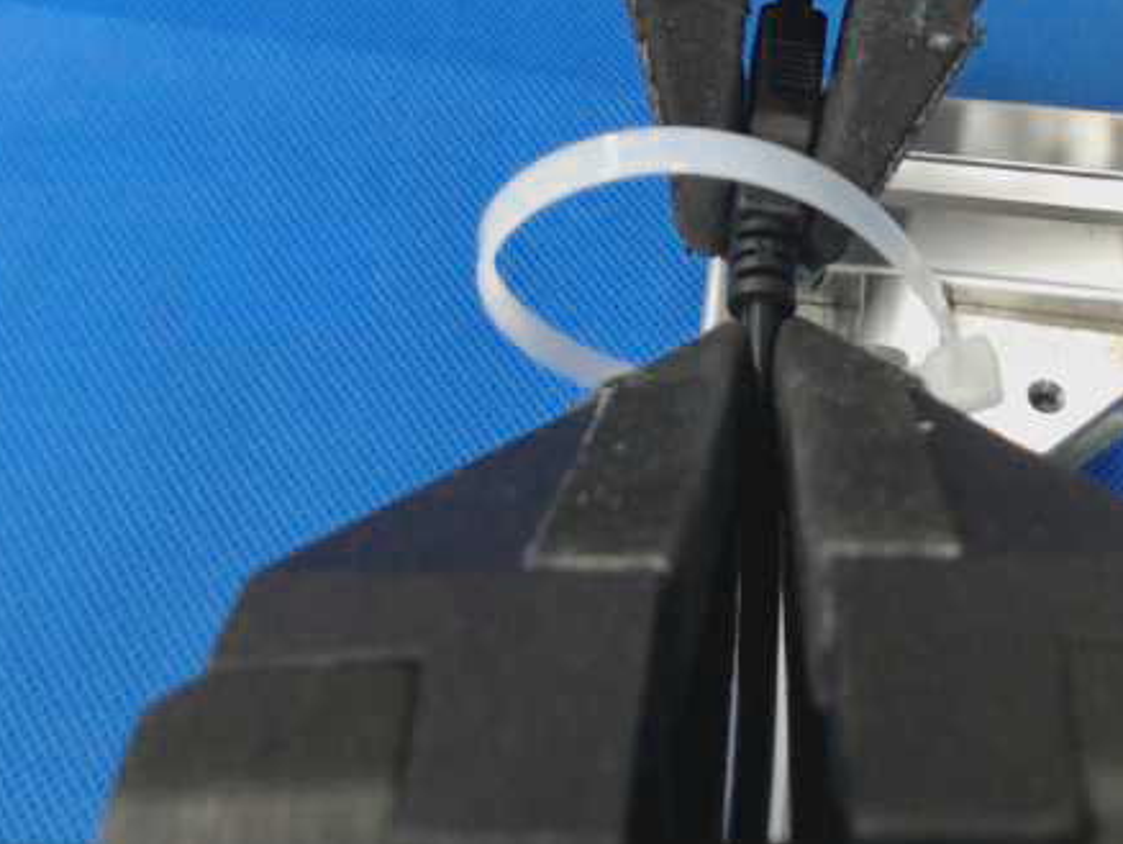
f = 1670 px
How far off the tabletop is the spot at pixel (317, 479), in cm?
0.0
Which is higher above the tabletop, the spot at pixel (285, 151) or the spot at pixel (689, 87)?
spot at pixel (689, 87)
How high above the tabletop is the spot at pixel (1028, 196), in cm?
2.8
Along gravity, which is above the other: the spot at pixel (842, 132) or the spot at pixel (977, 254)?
spot at pixel (842, 132)
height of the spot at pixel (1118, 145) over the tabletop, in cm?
3.0
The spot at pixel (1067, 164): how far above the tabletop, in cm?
2.9
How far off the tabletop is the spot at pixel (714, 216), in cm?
6.7
